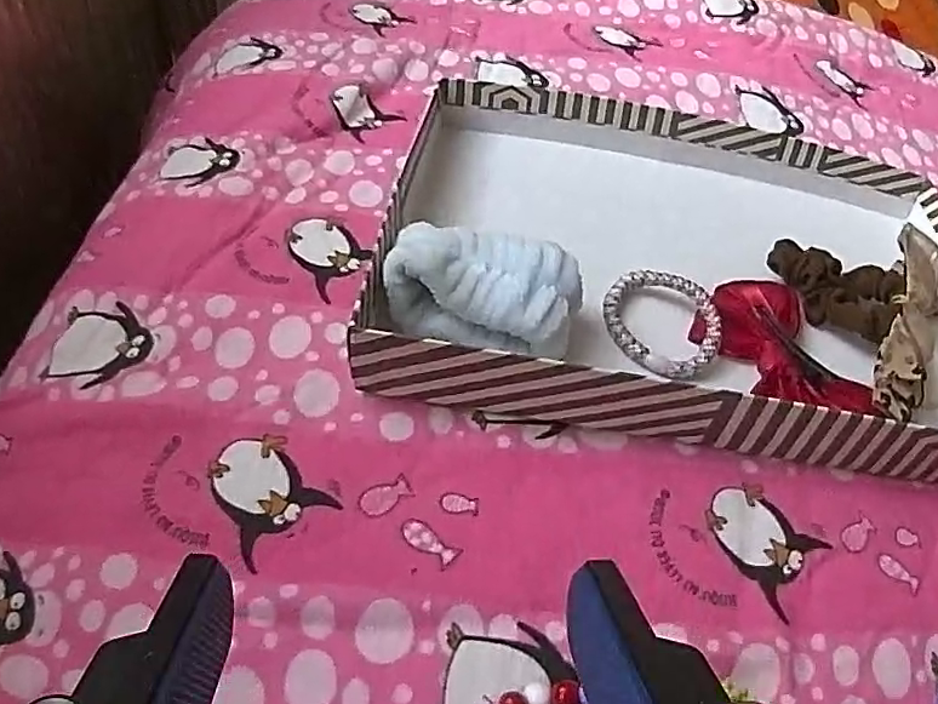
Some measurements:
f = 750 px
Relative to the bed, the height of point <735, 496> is 0.0 in.
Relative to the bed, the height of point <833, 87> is 0.9 in.
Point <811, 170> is 0.7 in above the bed.
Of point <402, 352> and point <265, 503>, point <265, 503> is lower.
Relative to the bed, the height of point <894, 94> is 1.0 in.
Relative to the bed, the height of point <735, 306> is 0.6 in.
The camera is 9.2 in above the bed.
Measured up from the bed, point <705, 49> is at 0.9 in.
